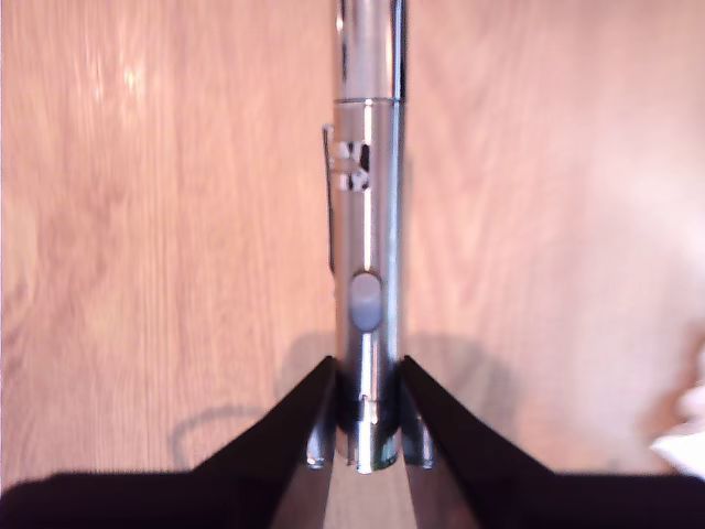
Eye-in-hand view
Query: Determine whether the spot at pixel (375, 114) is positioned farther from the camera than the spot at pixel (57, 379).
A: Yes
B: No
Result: B: No
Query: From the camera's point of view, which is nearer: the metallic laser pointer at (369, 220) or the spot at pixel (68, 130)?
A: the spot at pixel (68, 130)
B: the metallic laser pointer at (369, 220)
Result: B: the metallic laser pointer at (369, 220)
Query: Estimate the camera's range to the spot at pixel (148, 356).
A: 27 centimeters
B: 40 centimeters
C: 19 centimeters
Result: C: 19 centimeters
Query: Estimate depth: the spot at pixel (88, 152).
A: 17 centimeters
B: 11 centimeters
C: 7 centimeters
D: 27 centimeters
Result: A: 17 centimeters
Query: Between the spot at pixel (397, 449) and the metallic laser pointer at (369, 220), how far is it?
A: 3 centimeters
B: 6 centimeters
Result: B: 6 centimeters
